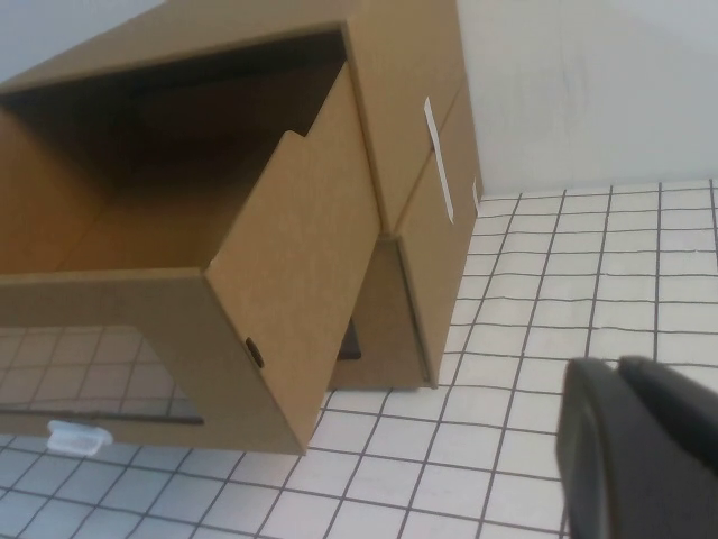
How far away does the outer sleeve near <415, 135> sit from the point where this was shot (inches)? 20.3
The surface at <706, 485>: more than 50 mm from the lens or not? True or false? true
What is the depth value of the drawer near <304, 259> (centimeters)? 34.3
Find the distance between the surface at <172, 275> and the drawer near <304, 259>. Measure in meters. 0.087
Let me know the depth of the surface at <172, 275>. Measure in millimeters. 271
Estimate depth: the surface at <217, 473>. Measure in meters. 0.509
